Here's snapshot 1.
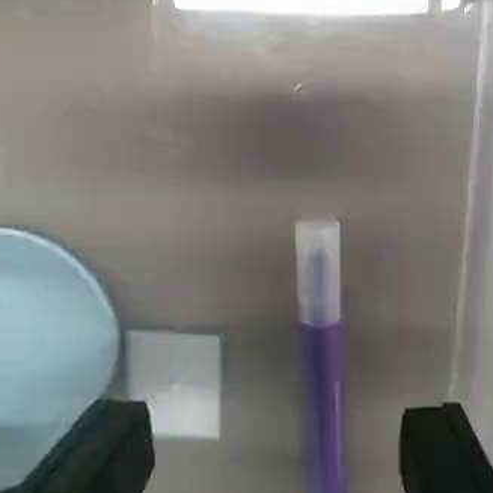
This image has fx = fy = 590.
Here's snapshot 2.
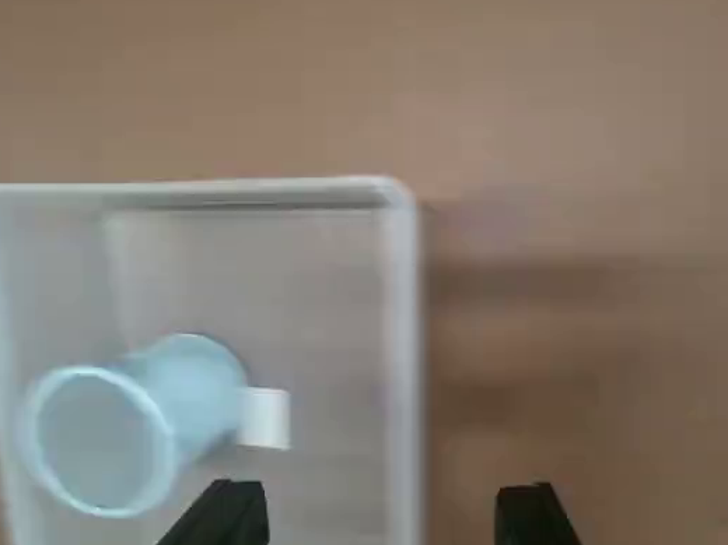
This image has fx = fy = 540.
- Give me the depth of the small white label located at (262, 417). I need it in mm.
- That's 391mm.
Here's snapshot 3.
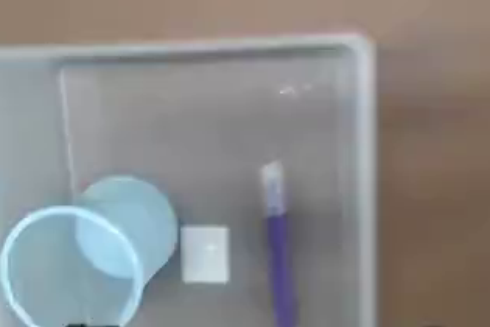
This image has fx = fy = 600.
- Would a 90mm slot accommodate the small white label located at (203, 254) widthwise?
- yep
